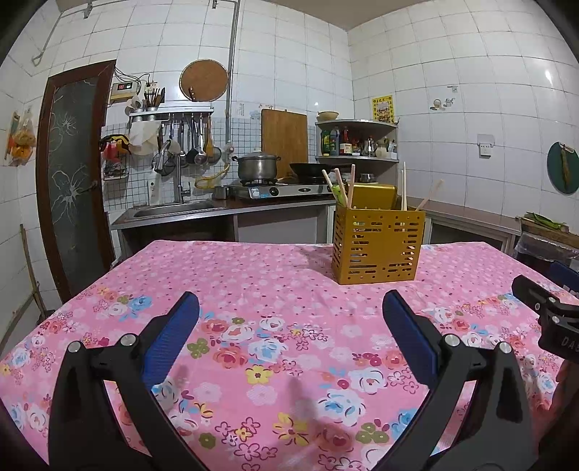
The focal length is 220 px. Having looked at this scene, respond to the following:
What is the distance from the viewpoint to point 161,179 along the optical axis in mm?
1303

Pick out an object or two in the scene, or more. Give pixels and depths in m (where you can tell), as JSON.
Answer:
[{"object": "pink floral tablecloth", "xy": [253, 289], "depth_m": 0.344}, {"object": "sink", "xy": [174, 208]}, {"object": "dark door", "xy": [72, 174]}, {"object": "steel pot", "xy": [258, 166], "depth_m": 1.279}, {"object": "yellow slotted utensil holder", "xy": [379, 245], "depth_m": 0.350}]

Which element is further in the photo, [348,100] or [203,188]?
[348,100]

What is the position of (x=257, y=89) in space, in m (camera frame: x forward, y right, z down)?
(1.520, -0.249, -1.127)

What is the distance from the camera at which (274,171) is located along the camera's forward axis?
1354mm

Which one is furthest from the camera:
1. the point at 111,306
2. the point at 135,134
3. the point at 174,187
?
the point at 174,187

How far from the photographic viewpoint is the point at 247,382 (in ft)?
0.56

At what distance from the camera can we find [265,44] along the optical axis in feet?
4.68

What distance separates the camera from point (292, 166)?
5.004 feet

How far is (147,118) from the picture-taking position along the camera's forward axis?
109.4 cm

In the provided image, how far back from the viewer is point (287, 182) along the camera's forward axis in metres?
1.62

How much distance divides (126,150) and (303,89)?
1.53m

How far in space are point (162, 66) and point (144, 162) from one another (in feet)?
2.41

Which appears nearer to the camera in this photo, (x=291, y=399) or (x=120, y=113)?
(x=291, y=399)

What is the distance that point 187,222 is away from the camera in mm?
1034

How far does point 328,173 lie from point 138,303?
1489mm

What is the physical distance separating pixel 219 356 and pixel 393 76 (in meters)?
2.34

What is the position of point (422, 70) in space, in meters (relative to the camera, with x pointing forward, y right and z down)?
(1.298, 1.150, -1.387)
